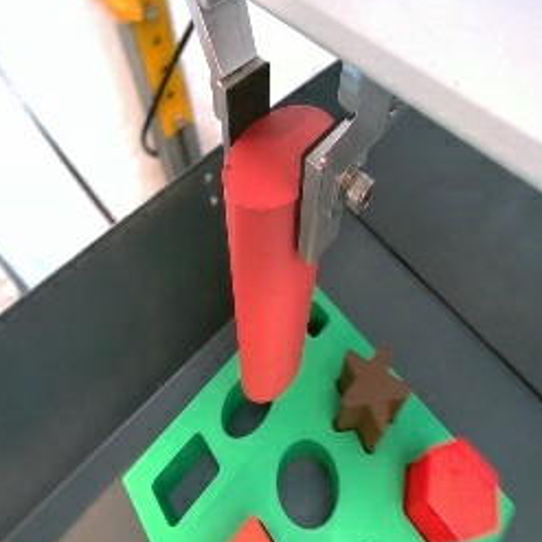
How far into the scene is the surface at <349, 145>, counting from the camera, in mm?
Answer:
roughly 106 mm
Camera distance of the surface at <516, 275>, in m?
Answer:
roughly 0.359 m
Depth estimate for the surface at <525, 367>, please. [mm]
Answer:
roughly 359 mm
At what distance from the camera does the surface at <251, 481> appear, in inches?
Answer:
roughly 11.3 in
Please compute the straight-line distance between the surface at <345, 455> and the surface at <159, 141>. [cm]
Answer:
roughly 29.6 cm
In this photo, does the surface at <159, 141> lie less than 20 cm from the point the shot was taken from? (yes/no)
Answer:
no
